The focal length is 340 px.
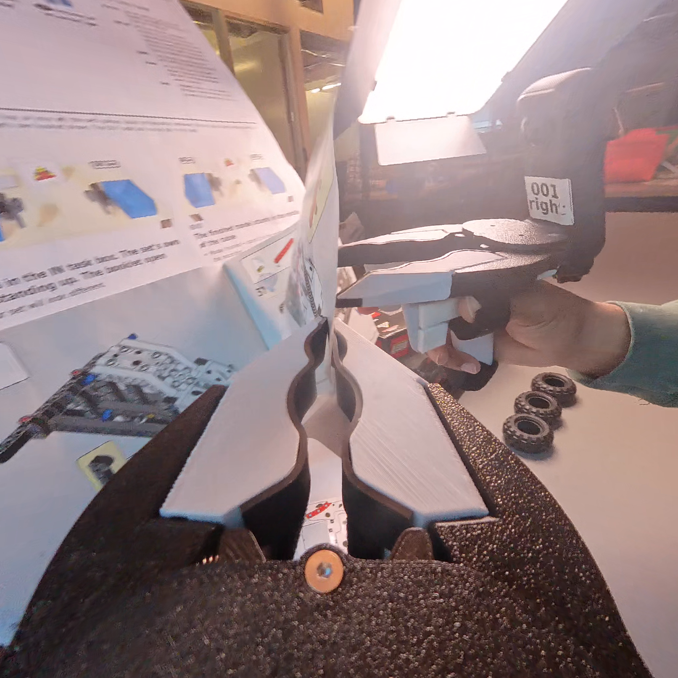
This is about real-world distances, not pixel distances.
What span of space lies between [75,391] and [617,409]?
1.971ft

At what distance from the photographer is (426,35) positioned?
0.41m

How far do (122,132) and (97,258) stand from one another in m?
0.10

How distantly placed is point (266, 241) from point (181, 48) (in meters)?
0.19

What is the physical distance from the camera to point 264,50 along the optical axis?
4.04 meters

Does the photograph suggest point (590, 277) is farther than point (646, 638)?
Yes

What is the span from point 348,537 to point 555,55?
62.3 cm

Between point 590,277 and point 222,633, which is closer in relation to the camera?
point 222,633

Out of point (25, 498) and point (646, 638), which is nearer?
point (25, 498)

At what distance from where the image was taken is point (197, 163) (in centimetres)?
26.6

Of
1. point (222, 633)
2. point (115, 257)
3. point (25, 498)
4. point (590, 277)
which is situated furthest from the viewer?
point (590, 277)

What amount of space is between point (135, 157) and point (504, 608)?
291mm

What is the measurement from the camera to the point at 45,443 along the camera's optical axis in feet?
0.52

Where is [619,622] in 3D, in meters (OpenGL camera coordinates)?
(0.042, -0.042, -0.049)

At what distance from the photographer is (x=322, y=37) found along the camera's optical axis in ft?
14.39

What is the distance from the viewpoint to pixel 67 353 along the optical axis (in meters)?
0.17

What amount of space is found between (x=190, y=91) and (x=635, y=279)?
0.94m

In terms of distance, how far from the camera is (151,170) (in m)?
0.24

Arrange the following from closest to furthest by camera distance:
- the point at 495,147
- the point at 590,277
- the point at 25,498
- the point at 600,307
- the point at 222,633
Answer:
the point at 222,633 → the point at 25,498 → the point at 600,307 → the point at 495,147 → the point at 590,277

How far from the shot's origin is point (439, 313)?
21.0cm

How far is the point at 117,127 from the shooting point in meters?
0.23

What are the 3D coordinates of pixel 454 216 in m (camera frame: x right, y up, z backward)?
(0.195, 0.204, -0.590)

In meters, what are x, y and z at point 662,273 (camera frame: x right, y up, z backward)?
(0.746, 0.146, -0.804)
